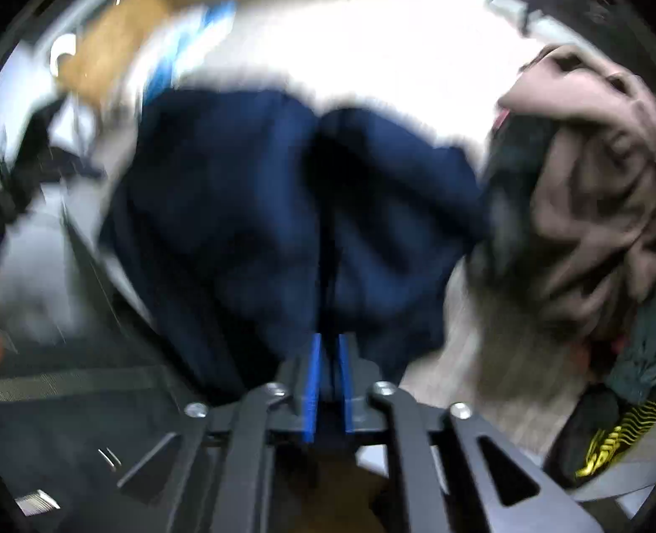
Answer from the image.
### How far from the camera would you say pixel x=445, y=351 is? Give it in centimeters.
18.5 centimeters

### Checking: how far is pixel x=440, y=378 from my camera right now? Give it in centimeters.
18.1 centimeters

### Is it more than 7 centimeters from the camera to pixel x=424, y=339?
yes

